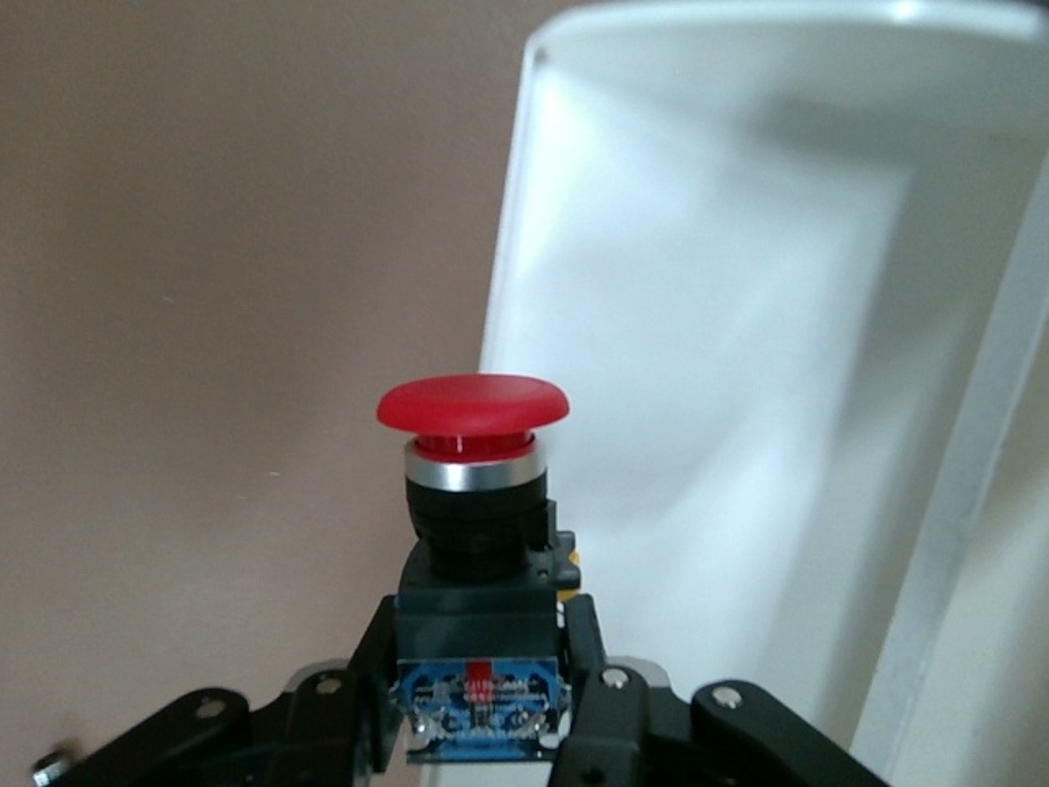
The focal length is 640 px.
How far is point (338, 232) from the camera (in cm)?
33.0
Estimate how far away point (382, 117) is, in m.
0.316
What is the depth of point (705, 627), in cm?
31.9
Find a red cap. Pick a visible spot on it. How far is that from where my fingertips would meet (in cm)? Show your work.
Where the fingertips would meet: at (486, 627), depth ≈ 16.4 cm
Red cap: at (464, 417), depth ≈ 12.1 cm
Forward = object depth - fingertip depth = 12.1 - 16.4 = -4.3 cm
Right of the fingertips ≈ -0.1 cm
Down from the fingertips ≈ -5.6 cm
Distance = √(forward² + right² + down²) = √((-4.3)² + (-0.1)² + (-5.6)²) = 7.1 cm
